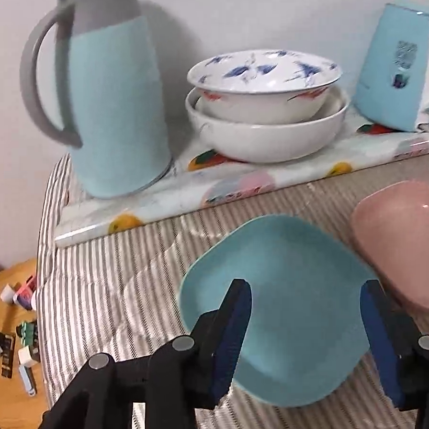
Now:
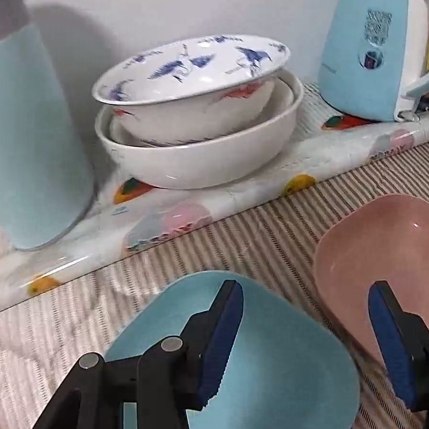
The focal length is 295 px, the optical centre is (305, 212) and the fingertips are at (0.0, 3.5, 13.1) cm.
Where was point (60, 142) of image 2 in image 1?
[151, 116]
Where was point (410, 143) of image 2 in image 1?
[426, 149]
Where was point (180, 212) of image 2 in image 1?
[251, 178]
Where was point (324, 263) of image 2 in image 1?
[357, 224]
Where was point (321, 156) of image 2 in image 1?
[358, 151]
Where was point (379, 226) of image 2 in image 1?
[400, 204]
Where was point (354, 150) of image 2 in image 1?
[382, 149]
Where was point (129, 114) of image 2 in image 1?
[215, 97]
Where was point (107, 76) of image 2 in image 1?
[194, 70]
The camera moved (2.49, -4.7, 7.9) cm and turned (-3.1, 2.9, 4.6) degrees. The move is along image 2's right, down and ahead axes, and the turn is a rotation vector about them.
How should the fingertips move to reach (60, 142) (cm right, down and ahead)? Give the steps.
In image 1: (151, 116)
Lens distortion: too large to triangulate
Depth by eye ≈ 17.7 cm
Right of the camera ≈ -20.5 cm
Down from the camera ≈ -5.8 cm
Offset = (right, down, depth) - fingertips = (-20.5, -5.8, 17.7) - (0.0, 3.5, 13.1) = (-20.5, -9.3, 4.6) cm
Between the fingers? no
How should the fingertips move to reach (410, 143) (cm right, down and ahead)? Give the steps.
In image 1: (426, 149)
Lens distortion: too large to triangulate
Depth by eye ≈ 33.0 cm
Right of the camera ≈ 12.5 cm
Down from the camera ≈ -8.2 cm
Offset = (right, down, depth) - fingertips = (12.5, -8.2, 33.0) - (0.0, 3.5, 13.1) = (12.5, -11.7, 19.9) cm
Between the fingers? no
